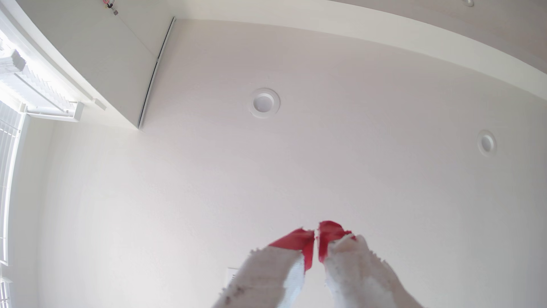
How far back from the lens is the spot at pixel 376,137, in mm? Return JSON.

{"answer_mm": 1005}

How far back from the lens is the spot at pixel 254,111, in mm? Return JSON.

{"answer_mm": 1024}

How far back from the lens is the spot at pixel 398,115, in mm? Return JSON.

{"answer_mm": 1013}

How far back from the lens is the spot at pixel 80,262, in mm? Return JSON.

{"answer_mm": 973}

How far back from the lens is the spot at pixel 92,163, in mm? Return JSON.

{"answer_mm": 1018}

How far back from the lens is the spot at pixel 206,291, in mm? Return JSON.

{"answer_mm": 955}

